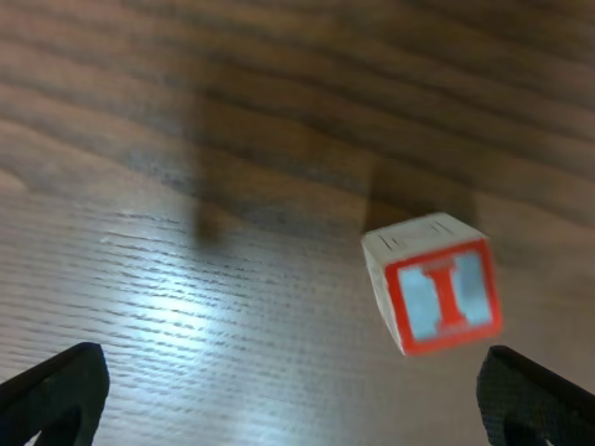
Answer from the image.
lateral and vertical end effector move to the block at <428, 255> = right by 38 millimeters and up by 16 millimeters
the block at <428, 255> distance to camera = 109 millimeters
